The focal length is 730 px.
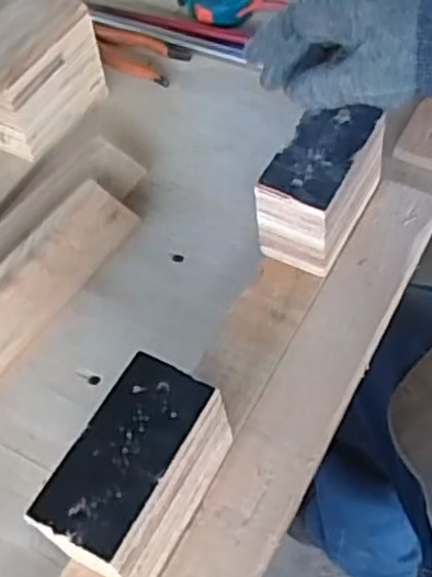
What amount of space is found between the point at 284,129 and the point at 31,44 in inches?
9.12

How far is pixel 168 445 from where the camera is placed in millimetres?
436

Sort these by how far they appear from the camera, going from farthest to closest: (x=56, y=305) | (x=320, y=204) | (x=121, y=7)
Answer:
(x=121, y=7) > (x=56, y=305) > (x=320, y=204)

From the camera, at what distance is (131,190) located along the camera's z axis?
672 millimetres

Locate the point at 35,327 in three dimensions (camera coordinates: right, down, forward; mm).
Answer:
(-141, 30, 598)

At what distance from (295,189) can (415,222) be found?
0.455ft

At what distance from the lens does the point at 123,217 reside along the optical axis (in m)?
0.64

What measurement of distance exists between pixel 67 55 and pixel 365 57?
0.32 m

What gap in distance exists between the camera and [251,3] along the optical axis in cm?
79.2

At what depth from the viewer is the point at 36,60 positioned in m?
0.64

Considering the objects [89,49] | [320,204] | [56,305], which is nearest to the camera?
[320,204]

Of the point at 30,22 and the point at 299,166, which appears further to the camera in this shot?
the point at 30,22

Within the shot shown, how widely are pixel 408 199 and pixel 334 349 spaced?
0.529ft

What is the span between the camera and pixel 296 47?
48.3 cm

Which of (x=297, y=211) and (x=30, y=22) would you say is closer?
(x=297, y=211)

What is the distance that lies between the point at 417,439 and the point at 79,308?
297mm

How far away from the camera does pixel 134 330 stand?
615 mm

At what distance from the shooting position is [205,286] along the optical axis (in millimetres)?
631

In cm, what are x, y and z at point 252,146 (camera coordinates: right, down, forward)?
(3.5, -13.3, 68.2)

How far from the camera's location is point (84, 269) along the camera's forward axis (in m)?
0.63

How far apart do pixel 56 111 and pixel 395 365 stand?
1.264 feet

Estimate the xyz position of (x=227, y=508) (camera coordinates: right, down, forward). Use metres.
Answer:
(0.009, 0.149, 0.504)

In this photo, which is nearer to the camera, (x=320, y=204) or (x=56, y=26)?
(x=320, y=204)
